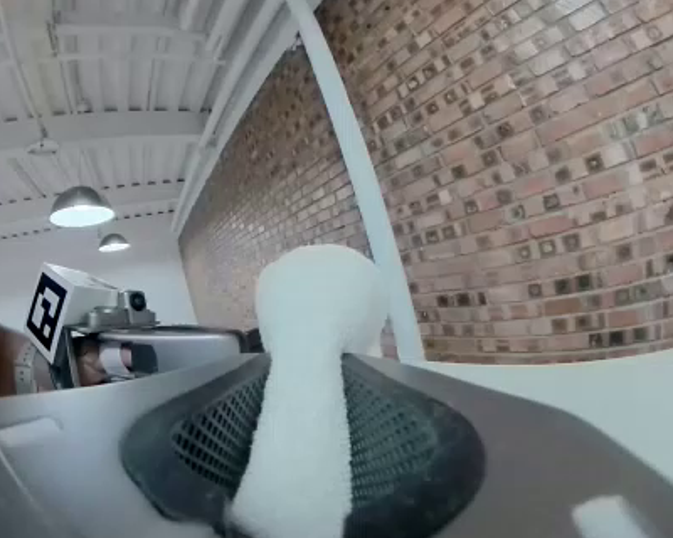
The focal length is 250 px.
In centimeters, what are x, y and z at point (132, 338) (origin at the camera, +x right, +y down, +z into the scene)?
(-13.9, 5.4, 14.4)

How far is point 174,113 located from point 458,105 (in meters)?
2.45

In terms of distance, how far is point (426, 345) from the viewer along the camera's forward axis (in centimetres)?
103.2

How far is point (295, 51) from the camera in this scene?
1.08 m

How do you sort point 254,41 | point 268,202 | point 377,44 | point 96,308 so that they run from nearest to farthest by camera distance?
point 96,308
point 377,44
point 254,41
point 268,202

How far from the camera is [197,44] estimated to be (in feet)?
3.93

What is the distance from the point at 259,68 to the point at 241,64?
0.13 meters

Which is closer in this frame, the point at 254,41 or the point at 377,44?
the point at 377,44

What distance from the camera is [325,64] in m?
0.80

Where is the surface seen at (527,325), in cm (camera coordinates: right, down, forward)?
(61.0, 19.6, 72.9)

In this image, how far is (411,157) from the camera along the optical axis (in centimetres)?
86.8

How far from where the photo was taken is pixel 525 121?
57.0 centimetres

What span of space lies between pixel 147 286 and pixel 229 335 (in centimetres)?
465.4

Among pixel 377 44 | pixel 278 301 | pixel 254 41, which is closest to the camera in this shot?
pixel 278 301

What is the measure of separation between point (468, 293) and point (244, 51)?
1759 millimetres

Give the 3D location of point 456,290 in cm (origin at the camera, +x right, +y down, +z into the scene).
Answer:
(43.1, 8.2, 88.4)

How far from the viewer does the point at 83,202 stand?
1173mm

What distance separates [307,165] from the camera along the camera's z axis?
4.237 ft

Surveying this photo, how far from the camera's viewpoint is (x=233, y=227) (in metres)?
2.24

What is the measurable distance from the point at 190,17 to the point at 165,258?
3946mm

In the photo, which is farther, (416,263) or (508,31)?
(416,263)

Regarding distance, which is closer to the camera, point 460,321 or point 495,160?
point 495,160

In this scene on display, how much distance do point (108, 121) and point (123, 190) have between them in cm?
165.8
